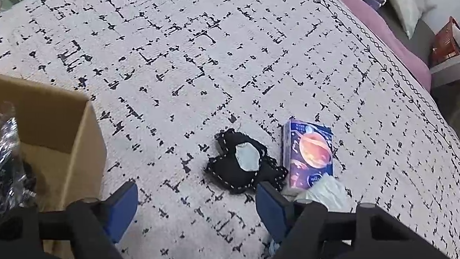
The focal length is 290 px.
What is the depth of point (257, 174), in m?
0.241
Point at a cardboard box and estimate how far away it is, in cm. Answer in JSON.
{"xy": [84, 139], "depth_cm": 14.3}
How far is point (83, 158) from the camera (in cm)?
14.2
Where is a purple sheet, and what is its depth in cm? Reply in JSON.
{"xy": [377, 25], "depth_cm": 48.1}
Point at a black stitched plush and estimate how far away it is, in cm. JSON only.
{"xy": [240, 162], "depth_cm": 23.6}
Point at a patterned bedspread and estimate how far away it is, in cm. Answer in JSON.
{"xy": [201, 34], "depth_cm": 31.6}
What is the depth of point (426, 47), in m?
0.583
